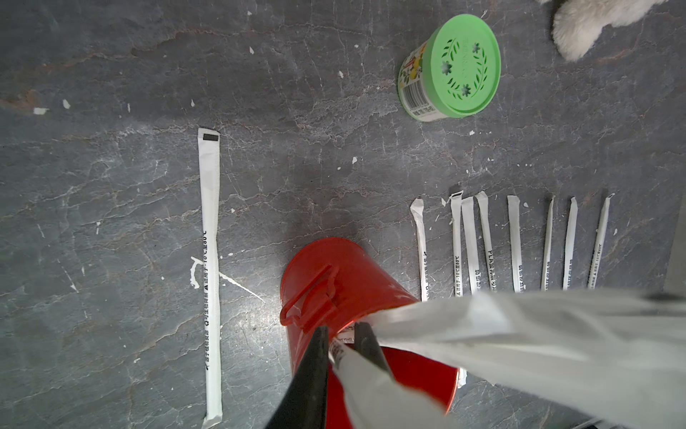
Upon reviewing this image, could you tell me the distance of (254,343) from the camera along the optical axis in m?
0.22

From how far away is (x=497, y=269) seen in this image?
298 mm

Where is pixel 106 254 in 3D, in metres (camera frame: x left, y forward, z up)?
(0.170, 0.173, -0.033)

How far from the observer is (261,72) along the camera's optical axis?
0.19 meters

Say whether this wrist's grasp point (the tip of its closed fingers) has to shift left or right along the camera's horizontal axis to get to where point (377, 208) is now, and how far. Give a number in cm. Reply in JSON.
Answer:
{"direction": "right", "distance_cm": 3.4}

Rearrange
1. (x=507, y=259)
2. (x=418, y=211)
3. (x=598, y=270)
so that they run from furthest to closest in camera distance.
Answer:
(x=598, y=270) → (x=507, y=259) → (x=418, y=211)

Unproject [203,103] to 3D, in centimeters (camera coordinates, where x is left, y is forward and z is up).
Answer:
(10.3, 17.9, 7.1)

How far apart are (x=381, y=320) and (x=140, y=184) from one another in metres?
0.19

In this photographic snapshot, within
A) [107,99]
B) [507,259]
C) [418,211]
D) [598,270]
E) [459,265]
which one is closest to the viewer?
[107,99]

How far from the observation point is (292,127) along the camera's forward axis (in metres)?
0.20

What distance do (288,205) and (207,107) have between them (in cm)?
9.2

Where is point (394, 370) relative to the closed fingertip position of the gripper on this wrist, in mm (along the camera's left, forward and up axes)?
(-37, 75, -59)

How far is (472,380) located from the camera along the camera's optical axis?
31.2 cm

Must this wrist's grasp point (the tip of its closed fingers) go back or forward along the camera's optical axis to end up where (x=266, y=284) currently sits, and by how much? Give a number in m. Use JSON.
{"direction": "forward", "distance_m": 0.116}

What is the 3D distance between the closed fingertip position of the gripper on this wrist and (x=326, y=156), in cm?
14.9

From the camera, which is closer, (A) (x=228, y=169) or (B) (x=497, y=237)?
(A) (x=228, y=169)

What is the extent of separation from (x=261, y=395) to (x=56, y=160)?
0.23 metres

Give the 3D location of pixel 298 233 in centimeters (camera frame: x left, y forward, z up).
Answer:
(3.9, 21.4, -2.3)

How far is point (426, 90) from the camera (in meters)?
0.19

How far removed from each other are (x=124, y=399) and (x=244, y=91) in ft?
0.81

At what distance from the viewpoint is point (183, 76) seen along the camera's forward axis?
0.568 ft

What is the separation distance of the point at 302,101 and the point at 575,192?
375mm

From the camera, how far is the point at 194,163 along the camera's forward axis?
18.3 centimetres

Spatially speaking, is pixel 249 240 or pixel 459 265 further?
pixel 459 265

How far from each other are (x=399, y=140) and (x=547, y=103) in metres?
0.21

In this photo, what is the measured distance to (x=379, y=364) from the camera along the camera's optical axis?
0.07 metres
